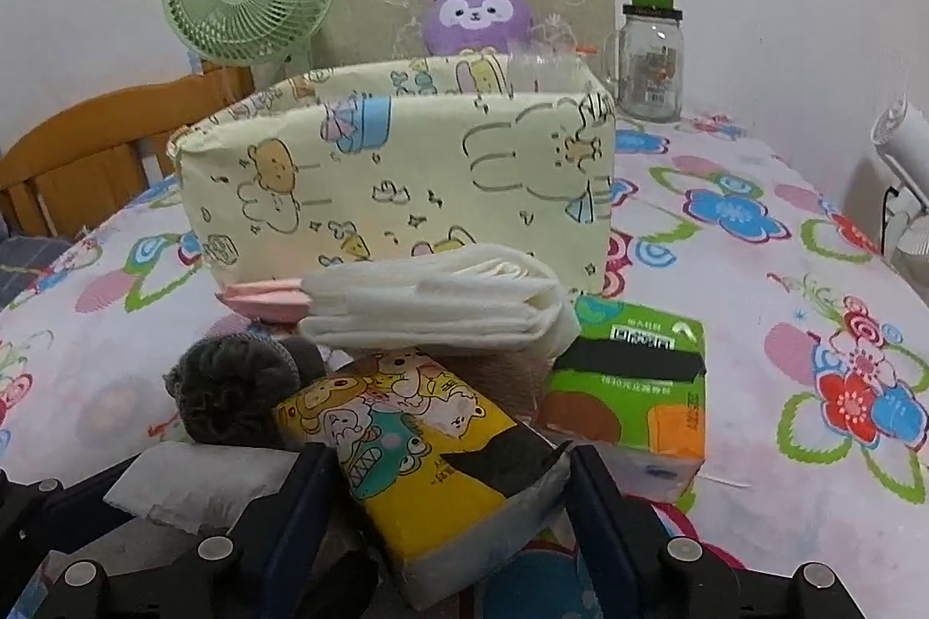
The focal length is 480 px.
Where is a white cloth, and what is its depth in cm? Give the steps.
Location: (477, 295)
Edges: (306, 292), (569, 302)
Apparent size = sqrt((569 - 306)^2 + (302 - 292)^2) = 263 px
Actual size ≈ 7.1 cm
Depth = focal length * actual size / apparent size = 480 * 7.1 / 263 = 13.0 cm
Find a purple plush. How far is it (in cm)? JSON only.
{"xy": [482, 13], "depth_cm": 48.9}
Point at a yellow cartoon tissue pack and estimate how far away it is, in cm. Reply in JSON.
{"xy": [455, 486], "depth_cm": 9.8}
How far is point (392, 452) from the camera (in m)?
0.106
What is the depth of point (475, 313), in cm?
12.2
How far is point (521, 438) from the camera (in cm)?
11.2
